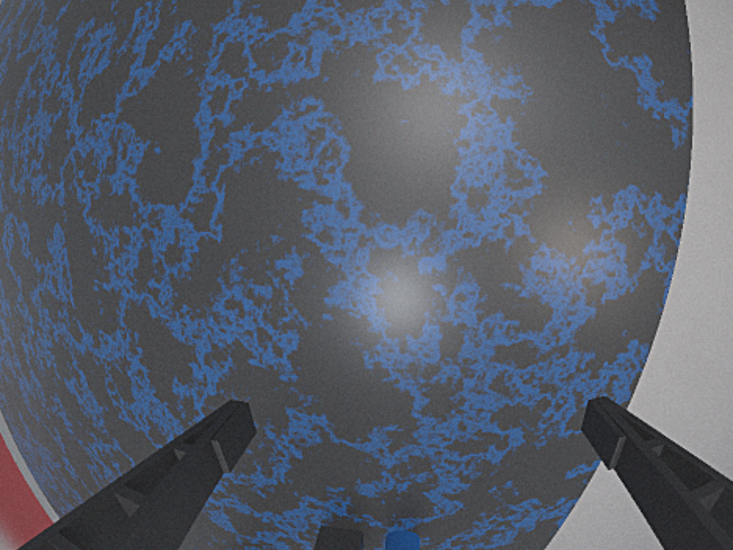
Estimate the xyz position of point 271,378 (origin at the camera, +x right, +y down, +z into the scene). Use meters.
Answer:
(-0.071, 0.074, 0.232)

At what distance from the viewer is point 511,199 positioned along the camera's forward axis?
180 mm

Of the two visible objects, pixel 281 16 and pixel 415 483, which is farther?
pixel 415 483

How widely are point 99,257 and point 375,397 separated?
0.271 meters

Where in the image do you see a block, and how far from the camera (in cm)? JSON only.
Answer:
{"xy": [339, 542], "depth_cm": 24.5}

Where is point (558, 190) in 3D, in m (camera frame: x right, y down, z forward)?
(0.114, -0.052, 0.173)

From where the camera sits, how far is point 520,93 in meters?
0.165

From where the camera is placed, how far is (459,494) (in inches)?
9.14

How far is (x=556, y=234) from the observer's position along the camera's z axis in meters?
0.179

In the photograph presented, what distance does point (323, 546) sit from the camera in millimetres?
240

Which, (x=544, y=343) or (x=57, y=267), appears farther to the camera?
(x=57, y=267)

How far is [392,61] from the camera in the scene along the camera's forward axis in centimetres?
17.4

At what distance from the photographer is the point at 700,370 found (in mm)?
726

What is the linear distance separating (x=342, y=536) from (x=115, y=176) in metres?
0.377

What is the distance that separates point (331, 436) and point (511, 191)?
21.3 cm

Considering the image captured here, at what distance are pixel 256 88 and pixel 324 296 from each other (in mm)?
145

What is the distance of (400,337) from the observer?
209 millimetres
